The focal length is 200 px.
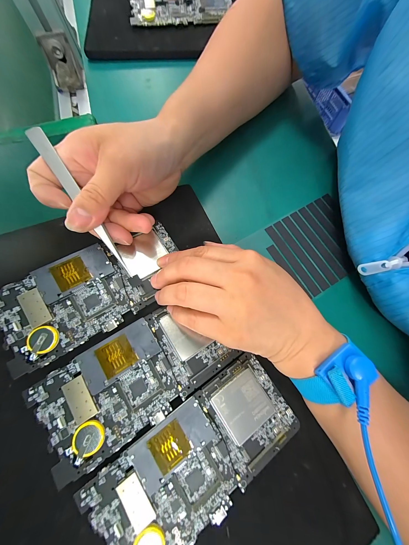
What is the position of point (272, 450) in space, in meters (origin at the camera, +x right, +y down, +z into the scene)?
(0.053, 0.140, 0.156)

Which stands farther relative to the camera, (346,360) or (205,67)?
(205,67)

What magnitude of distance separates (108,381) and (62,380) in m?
0.034

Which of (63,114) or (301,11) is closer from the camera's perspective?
(301,11)

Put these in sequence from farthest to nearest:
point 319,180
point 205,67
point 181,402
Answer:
point 319,180 > point 205,67 > point 181,402

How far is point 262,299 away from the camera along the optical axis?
0.137 metres

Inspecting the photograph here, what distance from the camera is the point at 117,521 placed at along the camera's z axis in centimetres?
12.9

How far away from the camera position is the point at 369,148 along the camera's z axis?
174 mm

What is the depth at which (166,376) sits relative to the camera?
6.36 inches

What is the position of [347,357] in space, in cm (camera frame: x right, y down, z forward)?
(9.7, 5.8, 13.5)

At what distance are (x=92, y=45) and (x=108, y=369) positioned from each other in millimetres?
418

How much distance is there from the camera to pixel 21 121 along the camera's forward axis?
134.2 centimetres

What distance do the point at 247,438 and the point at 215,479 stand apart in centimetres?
3.5

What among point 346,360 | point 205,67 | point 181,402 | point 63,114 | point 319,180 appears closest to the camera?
point 346,360

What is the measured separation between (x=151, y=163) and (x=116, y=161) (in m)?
0.026

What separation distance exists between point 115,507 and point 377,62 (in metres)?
0.375

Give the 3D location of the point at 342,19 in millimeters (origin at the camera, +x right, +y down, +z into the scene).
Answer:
(123, -225, 176)

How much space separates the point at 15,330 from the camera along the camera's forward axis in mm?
151

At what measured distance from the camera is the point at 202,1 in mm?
298

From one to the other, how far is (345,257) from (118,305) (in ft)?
0.790

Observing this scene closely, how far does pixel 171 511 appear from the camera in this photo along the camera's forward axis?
0.136m

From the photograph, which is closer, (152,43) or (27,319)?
(27,319)

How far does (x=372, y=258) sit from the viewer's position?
17.9 centimetres
